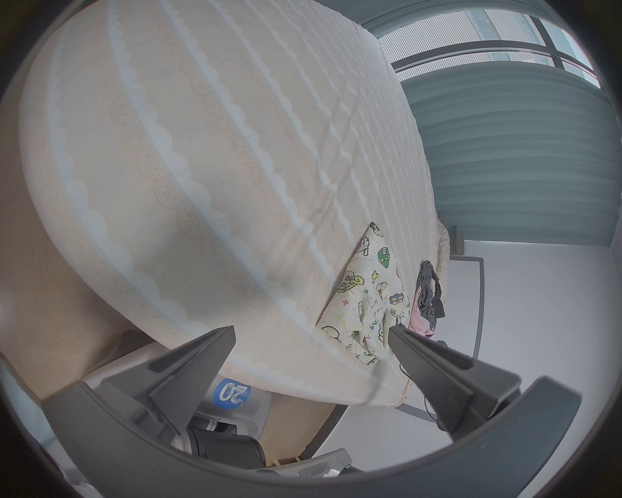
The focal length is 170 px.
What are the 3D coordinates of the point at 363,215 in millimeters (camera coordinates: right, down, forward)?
(97, -62, 298)

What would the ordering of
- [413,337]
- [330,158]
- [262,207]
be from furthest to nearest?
1. [330,158]
2. [262,207]
3. [413,337]

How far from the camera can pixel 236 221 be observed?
140 mm

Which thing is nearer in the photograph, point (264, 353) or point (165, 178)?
point (165, 178)

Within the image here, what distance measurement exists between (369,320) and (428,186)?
1.090 metres

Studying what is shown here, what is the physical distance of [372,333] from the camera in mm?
252

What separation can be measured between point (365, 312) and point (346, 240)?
11.2 centimetres

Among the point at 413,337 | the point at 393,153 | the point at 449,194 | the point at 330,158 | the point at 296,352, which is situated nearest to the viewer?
the point at 413,337

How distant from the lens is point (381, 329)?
278 mm

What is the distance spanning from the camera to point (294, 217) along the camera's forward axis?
0.612 ft

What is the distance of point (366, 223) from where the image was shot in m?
0.304

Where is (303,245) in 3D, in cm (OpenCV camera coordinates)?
(-0.9, -0.4, 19.6)

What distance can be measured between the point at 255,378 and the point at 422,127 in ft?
5.739

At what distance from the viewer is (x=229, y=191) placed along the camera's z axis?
5.27 inches

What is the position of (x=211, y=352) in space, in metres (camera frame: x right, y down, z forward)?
(-0.050, 0.051, 0.067)

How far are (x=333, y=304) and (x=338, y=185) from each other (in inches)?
6.69

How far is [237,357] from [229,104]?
25.3 centimetres

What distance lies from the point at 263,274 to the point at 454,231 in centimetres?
217.8

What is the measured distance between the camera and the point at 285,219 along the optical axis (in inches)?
6.98

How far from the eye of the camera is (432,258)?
0.961 meters

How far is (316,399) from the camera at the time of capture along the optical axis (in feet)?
0.818

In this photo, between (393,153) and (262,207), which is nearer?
(262,207)

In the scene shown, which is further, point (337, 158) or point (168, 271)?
point (337, 158)
